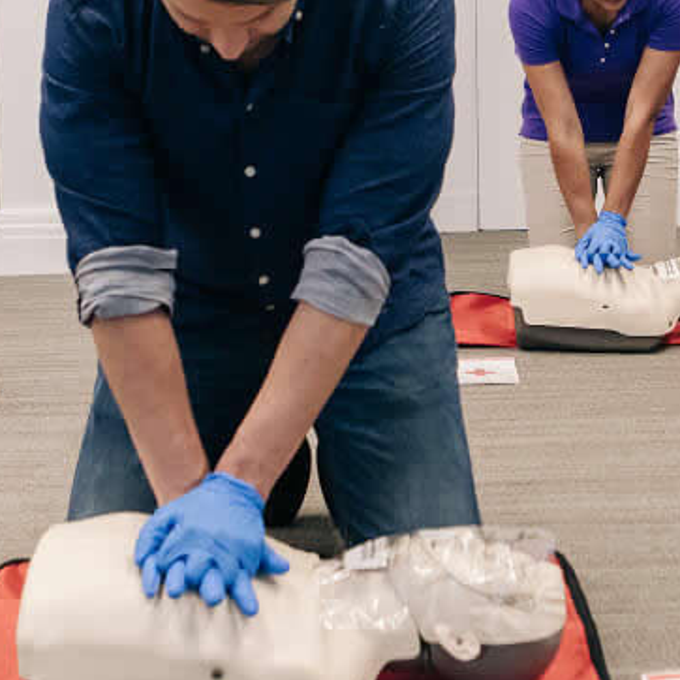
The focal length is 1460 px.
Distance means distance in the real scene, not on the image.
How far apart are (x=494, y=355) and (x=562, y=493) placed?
0.81 metres

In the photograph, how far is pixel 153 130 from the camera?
1.39m

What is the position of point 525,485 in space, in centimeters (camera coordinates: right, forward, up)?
(25, 198, -20)

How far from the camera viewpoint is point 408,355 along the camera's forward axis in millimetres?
1551

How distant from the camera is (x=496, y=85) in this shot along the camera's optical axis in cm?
424

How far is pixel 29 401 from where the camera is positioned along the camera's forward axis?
249 cm

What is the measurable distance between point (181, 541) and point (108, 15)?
47cm

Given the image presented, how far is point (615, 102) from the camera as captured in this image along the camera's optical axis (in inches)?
118

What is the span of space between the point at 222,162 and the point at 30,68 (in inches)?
98.6

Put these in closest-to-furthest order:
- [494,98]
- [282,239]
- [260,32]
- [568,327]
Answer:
[260,32]
[282,239]
[568,327]
[494,98]

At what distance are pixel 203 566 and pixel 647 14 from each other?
76.4 inches

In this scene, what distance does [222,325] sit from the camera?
159cm

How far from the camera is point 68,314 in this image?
325 cm

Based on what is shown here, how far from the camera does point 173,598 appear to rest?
1208mm

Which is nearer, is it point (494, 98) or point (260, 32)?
point (260, 32)

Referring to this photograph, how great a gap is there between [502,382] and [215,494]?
1.33 m

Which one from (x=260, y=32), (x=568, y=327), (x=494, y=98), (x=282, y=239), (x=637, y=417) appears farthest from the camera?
(x=494, y=98)

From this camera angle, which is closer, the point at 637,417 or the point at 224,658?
the point at 224,658

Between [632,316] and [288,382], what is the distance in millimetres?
1492

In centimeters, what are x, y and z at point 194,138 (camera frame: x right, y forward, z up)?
(-14, 138, 19)

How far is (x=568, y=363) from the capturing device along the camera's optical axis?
267 centimetres

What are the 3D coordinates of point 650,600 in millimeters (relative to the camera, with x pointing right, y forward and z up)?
(333, 1579, -278)

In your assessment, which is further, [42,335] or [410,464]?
[42,335]
